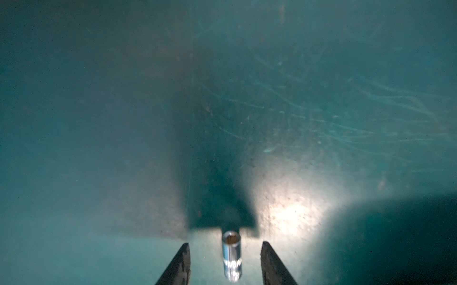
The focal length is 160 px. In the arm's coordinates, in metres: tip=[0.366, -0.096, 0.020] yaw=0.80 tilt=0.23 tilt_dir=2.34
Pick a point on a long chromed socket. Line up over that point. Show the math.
Long chromed socket: at (231, 256)
Going straight down, the gripper lands at: (226, 236)
Gap right in the picture ≈ 0.003 m
Gap up in the picture ≈ -0.011 m
Picture right, in the arm's axes = (cos(yaw), sin(yaw)) = (cos(0.80), sin(0.80)) = (0.697, 0.717)
Picture up, in the arm's axes = (-sin(yaw), cos(yaw)) = (-0.717, 0.697)
Move = gap right * picture right + gap up * picture up = 0.003 * (0.697, 0.717) + (-0.011) * (-0.717, 0.697) = (0.010, -0.006) m
New position = tip + move = (0.366, -0.096) + (0.010, -0.006) = (0.376, -0.102) m
Length of the move = sqrt(0.010^2 + (-0.006)^2) = 0.012 m
Lined up before moving (within 0.02 m)? 0.012 < 0.02, so yes
